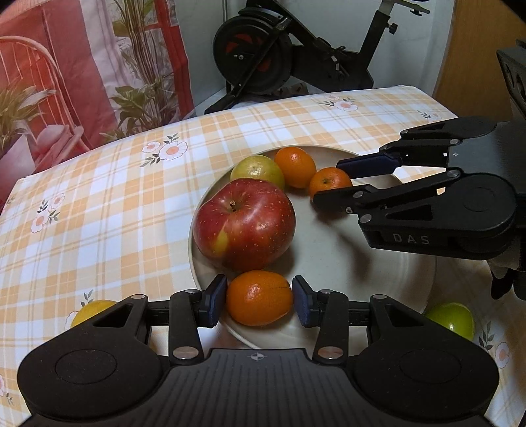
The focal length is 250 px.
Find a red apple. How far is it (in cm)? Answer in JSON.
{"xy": [245, 227], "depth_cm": 14.2}
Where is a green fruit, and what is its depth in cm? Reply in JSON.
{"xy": [258, 166], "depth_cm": 19.1}
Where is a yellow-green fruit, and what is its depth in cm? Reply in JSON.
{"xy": [83, 313], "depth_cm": 12.0}
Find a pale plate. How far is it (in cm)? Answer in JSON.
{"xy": [329, 251], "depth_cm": 19.2}
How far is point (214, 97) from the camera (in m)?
1.368
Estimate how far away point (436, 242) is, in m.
0.093
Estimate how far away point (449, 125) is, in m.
0.137
